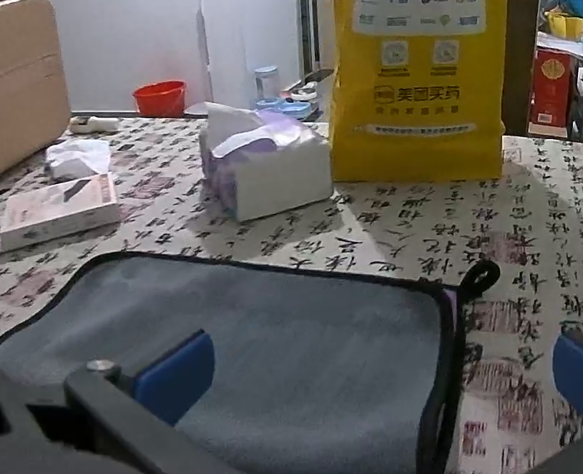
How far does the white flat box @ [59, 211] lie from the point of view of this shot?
approx. 49.8 centimetres
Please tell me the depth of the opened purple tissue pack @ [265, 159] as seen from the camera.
approx. 46.9 centimetres
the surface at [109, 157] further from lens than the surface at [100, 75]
no
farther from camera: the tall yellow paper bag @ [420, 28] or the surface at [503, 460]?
the tall yellow paper bag @ [420, 28]
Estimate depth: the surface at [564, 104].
approx. 167.9 centimetres
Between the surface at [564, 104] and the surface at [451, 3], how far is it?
approx. 154.5 centimetres
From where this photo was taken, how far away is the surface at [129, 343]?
approx. 32.9 centimetres
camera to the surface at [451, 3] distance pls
approx. 40.9 centimetres
